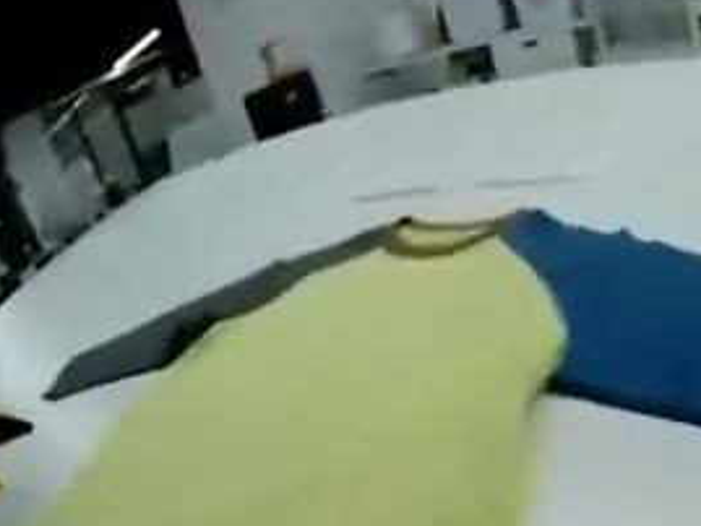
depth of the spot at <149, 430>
0.40 m
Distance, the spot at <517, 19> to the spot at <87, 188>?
4.35 m
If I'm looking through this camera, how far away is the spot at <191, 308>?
0.58 m
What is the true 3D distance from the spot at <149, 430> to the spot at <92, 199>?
5.39 m
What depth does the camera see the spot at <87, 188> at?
5.10 m
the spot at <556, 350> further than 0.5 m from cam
nope
